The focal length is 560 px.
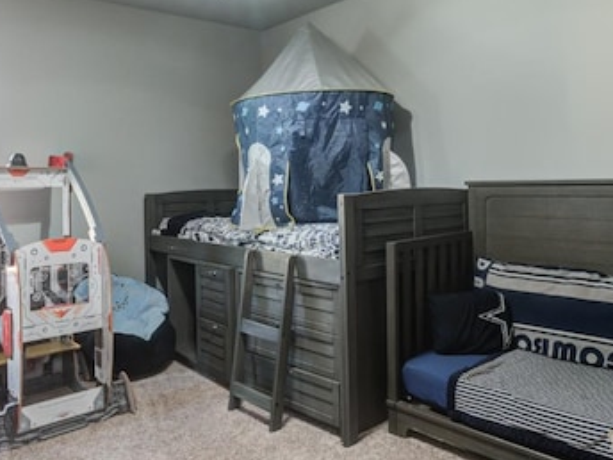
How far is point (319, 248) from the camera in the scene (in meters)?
2.85

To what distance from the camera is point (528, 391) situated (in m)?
2.29

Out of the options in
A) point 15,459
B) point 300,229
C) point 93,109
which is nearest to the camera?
point 15,459

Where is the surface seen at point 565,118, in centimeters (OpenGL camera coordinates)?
(133, 58, -287)

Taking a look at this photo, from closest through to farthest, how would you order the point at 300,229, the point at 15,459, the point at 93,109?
the point at 15,459, the point at 300,229, the point at 93,109

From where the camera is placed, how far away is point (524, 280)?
283 cm

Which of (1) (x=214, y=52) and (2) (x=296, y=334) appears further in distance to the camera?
(1) (x=214, y=52)

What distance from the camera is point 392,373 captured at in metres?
2.70

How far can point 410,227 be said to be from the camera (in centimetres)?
293

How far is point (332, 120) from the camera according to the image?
10.6 ft

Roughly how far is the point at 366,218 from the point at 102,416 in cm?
170

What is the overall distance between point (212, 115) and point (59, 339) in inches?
85.7

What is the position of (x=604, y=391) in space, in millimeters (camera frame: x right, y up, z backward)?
(1140, -606, -2264)

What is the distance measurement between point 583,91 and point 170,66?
2.91 metres

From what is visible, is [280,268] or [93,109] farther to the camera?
[93,109]

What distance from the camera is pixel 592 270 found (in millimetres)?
2806

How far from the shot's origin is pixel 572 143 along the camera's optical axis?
2.86 m

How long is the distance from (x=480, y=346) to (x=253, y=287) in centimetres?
121

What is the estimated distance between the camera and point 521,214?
3044 mm

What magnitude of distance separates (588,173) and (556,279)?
0.56 m

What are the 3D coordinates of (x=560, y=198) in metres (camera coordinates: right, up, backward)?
(1.29, 0.17, -2.89)

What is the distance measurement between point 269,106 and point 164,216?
4.44ft

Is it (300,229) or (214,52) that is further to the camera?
(214,52)
